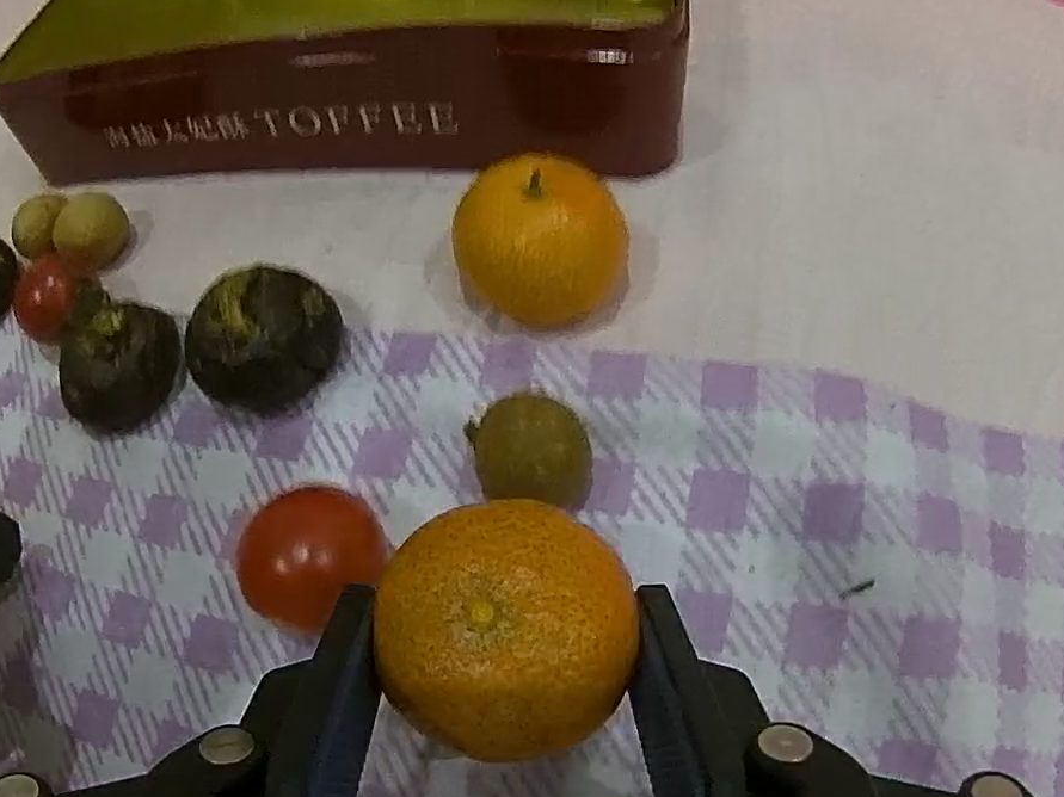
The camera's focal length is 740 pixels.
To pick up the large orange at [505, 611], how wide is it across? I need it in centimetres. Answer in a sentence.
Side to side, the width of the large orange at [505, 611] is about 3.7 cm.

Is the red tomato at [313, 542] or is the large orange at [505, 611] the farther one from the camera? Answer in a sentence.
Looking at the red tomato at [313, 542] and the large orange at [505, 611], the one further back is the red tomato.

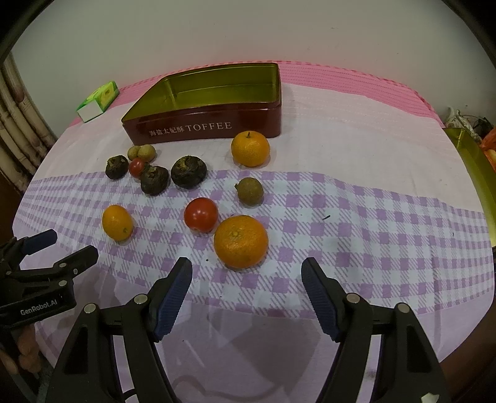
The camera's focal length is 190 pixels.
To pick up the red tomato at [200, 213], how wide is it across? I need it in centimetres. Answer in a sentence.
Side to side, the width of the red tomato at [200, 213] is about 3.0 cm.

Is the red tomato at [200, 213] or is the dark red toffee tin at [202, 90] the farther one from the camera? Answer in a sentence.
Looking at the red tomato at [200, 213] and the dark red toffee tin at [202, 90], the one further back is the dark red toffee tin.

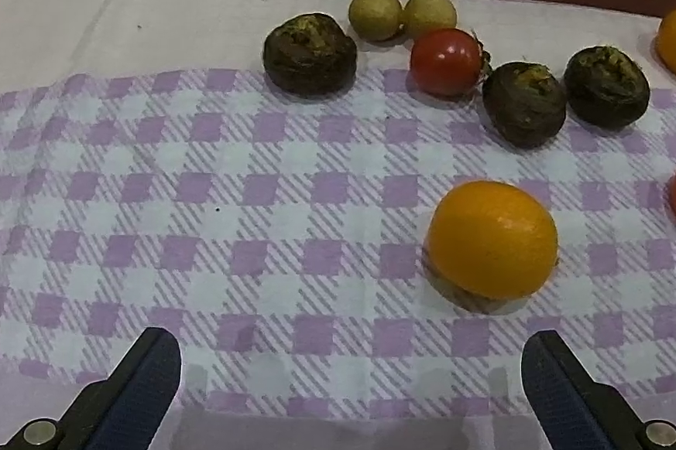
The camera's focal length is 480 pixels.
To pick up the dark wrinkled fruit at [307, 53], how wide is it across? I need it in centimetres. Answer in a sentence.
Side to side, the width of the dark wrinkled fruit at [307, 53] is about 3.8 cm.

